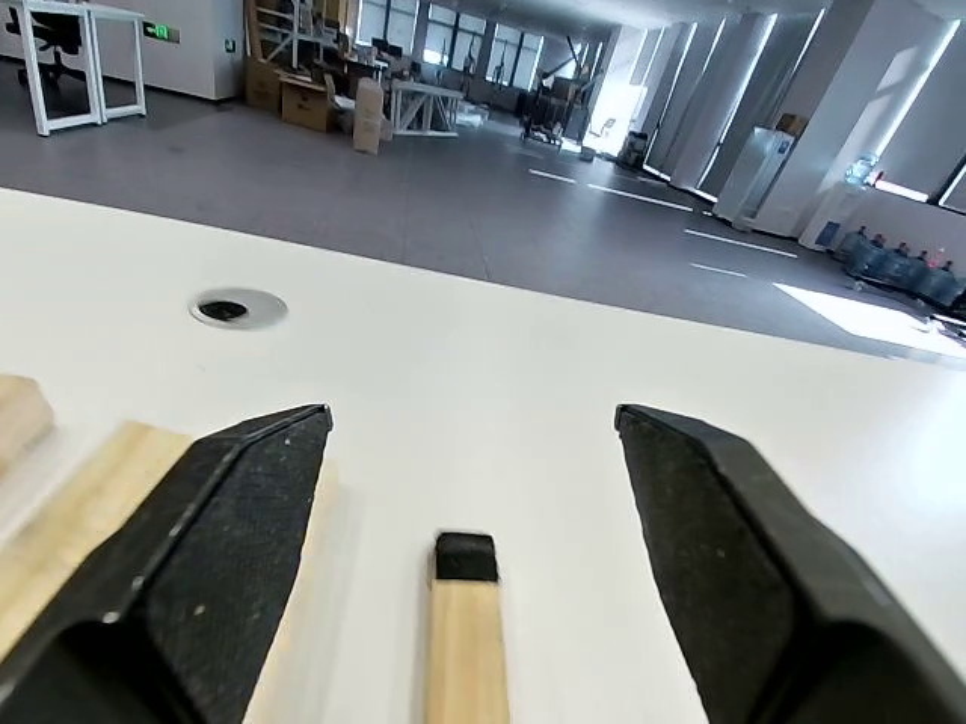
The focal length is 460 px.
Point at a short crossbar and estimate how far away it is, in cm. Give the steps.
Location: (465, 650)
Edges: (429, 627), (501, 627)
Size in pixels = 501 - 429 = 72 px
Physical size ≈ 2.6 cm
Depth = focal length × physical size / size in pixels = 460 × 2.6 / 72 = 16.6 cm
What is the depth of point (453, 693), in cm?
14.6
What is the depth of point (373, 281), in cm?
38.8
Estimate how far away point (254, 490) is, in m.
0.071
